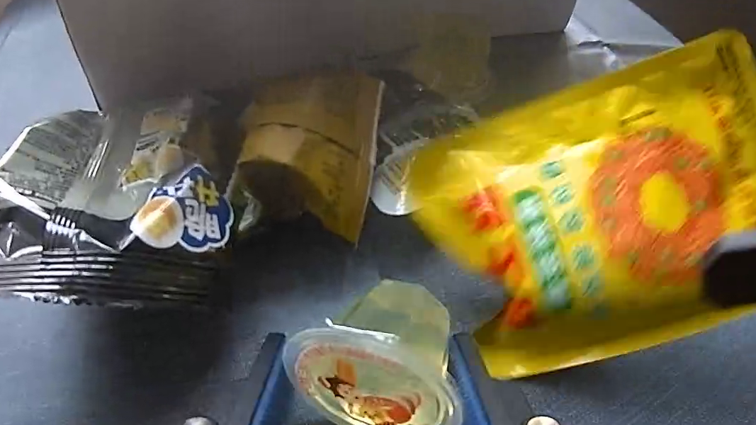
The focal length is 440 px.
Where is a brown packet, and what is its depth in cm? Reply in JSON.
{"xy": [307, 153], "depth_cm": 13.1}
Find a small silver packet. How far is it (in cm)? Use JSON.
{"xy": [414, 138], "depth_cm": 15.9}
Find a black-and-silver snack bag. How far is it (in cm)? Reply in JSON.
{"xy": [94, 209], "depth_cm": 10.7}
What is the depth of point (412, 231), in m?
0.16
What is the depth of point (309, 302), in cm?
14.1
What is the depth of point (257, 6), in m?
0.16
